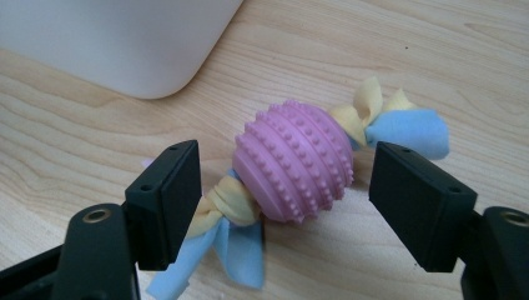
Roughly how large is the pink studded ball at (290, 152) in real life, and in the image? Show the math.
True span ≈ 5.3 cm
Endpoints: (263, 112), (329, 209)
Span in the image = sqrt((329 - 263)^2 + (209 - 112)^2) = 117 px
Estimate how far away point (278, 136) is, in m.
0.112
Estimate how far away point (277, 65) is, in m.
0.191
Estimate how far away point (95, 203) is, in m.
0.158
